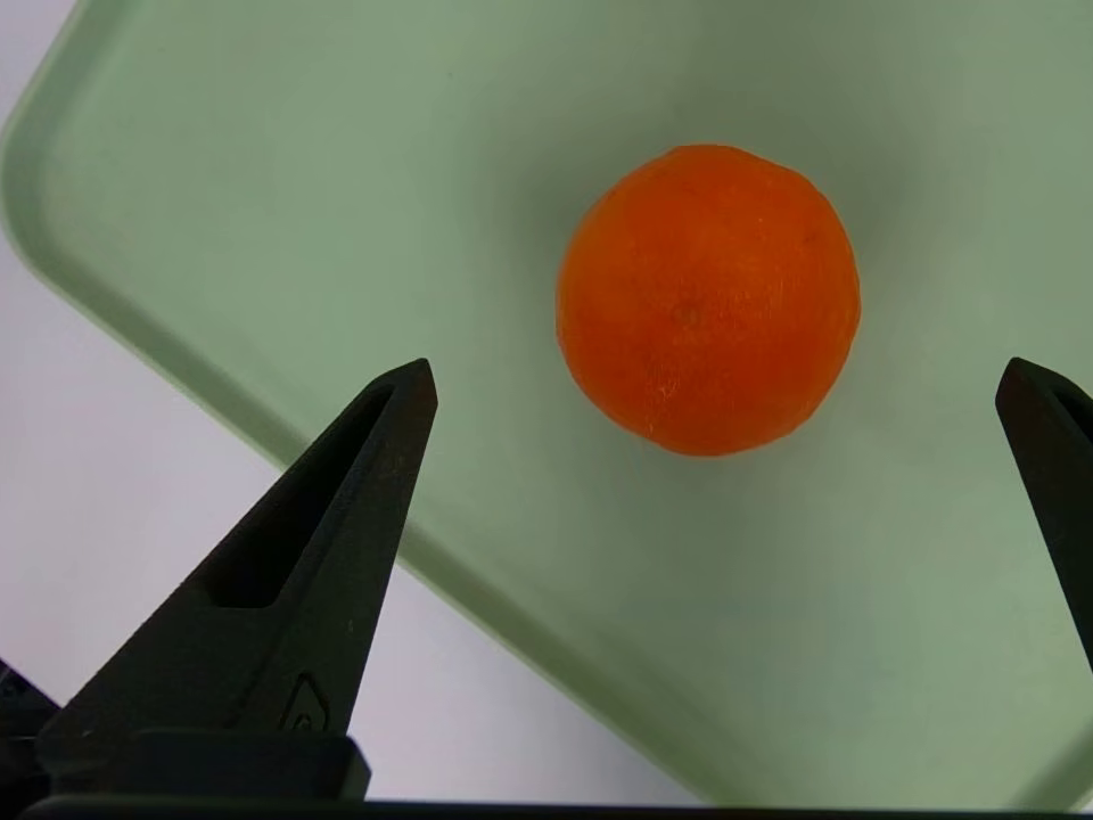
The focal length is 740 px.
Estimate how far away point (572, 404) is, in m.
0.23
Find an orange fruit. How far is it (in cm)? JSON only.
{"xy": [708, 298], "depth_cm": 15.3}
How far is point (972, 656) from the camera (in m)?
0.23
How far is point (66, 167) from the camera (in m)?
0.23
